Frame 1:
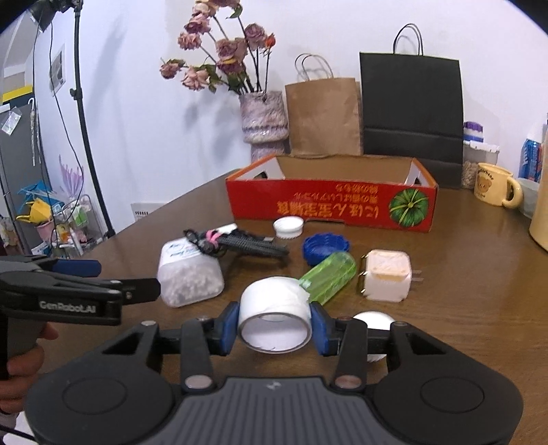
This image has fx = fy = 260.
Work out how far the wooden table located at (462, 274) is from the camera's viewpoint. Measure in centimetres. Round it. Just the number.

23

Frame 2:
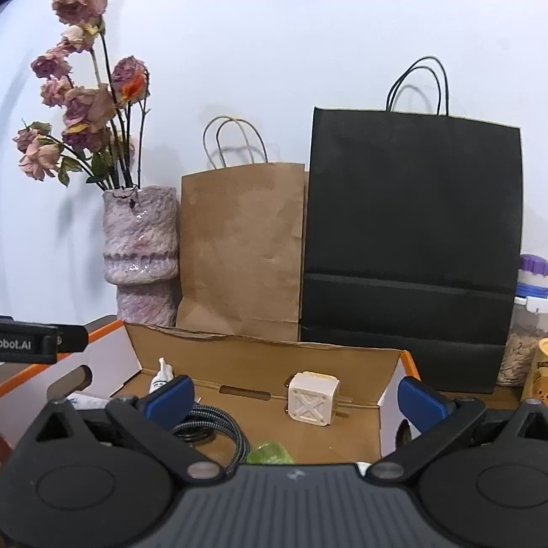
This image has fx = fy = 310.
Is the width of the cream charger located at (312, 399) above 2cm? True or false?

true

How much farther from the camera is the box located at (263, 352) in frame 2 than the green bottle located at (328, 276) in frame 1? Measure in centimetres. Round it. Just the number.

10

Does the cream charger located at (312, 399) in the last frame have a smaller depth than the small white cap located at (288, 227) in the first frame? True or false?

true

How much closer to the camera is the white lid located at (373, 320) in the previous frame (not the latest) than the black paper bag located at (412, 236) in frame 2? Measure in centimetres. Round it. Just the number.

13

